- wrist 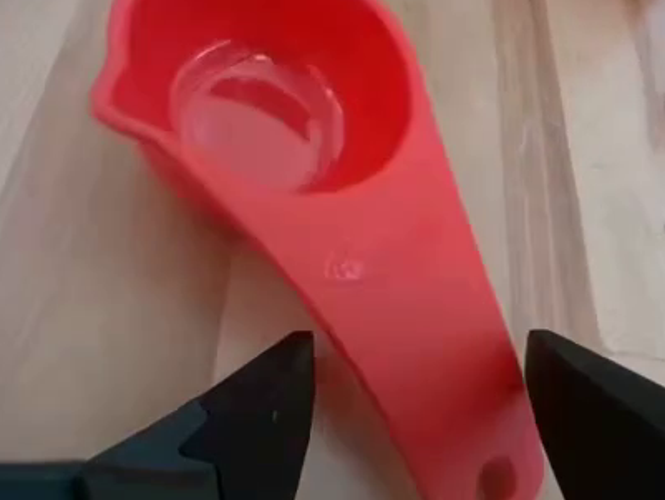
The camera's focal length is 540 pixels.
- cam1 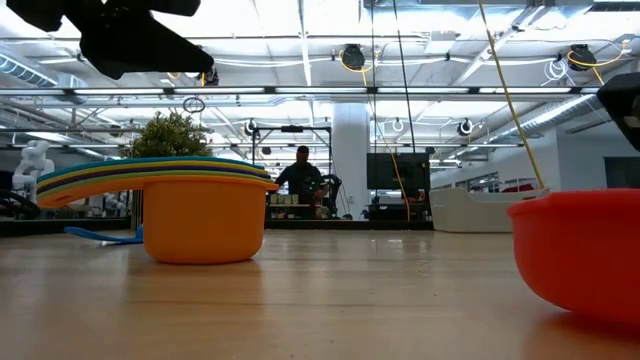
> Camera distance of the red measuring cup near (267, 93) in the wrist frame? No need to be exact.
124 millimetres
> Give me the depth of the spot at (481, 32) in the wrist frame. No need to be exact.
172 millimetres
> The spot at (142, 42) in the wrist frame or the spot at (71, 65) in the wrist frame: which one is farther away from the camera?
The spot at (71, 65) in the wrist frame
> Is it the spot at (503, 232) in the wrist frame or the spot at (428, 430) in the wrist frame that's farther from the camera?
The spot at (503, 232) in the wrist frame
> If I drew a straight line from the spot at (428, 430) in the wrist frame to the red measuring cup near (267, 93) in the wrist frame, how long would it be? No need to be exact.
81 millimetres
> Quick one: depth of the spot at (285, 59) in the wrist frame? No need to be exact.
125 millimetres
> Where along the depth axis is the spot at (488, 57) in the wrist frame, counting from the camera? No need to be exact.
167 millimetres
